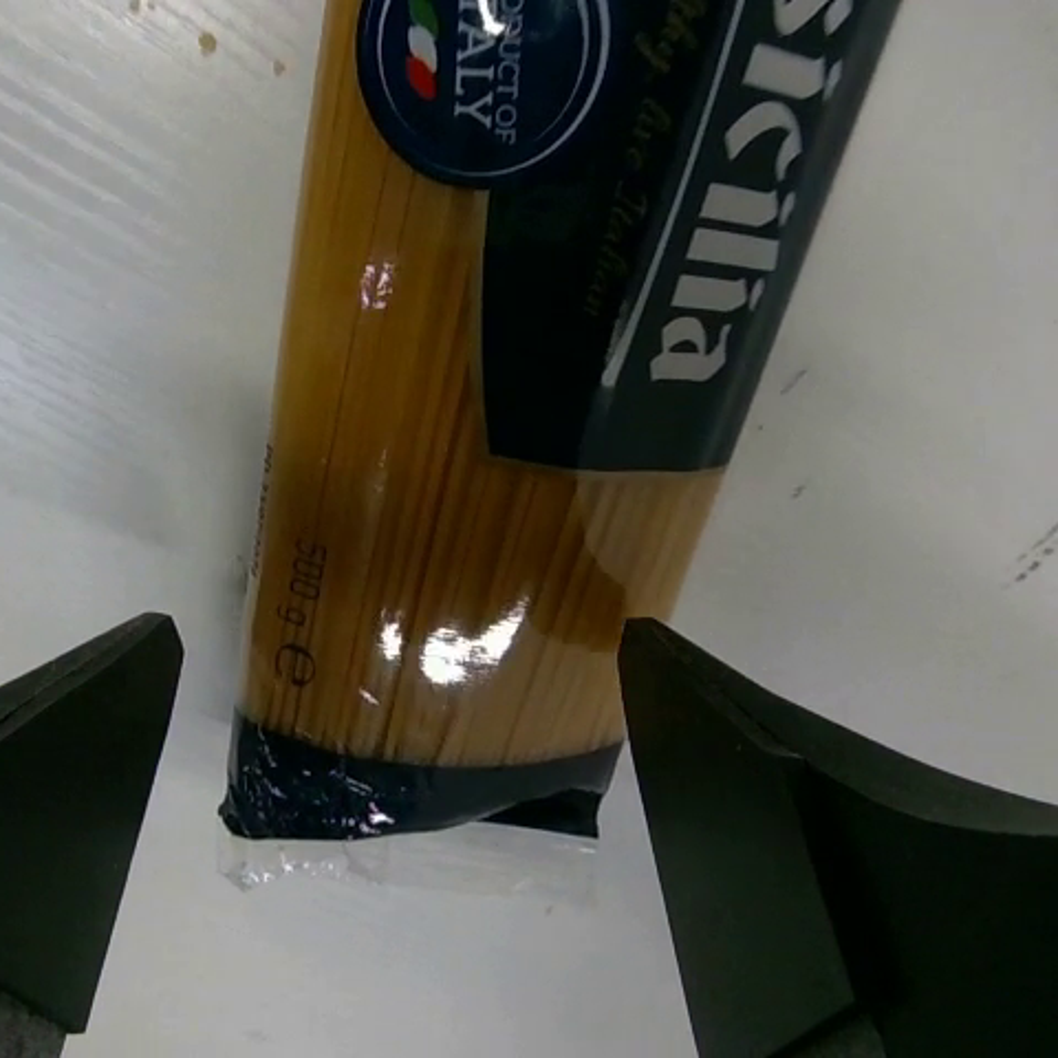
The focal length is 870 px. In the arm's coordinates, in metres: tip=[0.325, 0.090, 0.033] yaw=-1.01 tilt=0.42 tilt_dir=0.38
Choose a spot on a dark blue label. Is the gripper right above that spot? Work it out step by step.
Dark blue label: pixel (481, 89)
Where the gripper would land: (395, 633)
Error right in the image ≈ 0.013 m
Error up in the image ≈ 0.084 m
Image right, in the arm's axes = (cos(yaw), sin(yaw)) = (cos(-1.01), sin(-1.01)) = (0.532, -0.847)
Image up, in the arm's axes = (-sin(yaw), cos(yaw)) = (0.847, 0.532)
Move = error right × image right + error up × image up = 0.013 × (0.532, -0.847) + 0.084 × (0.847, 0.532) = (0.078, 0.034) m
Goal = tip + move = (0.325, 0.090) + (0.078, 0.034) = (0.403, 0.124) m
Length of the move = √(0.078² + 0.034²) = 0.085 m
Lined up (within 0.02 m)? 0.085 ≥ 0.02, so no
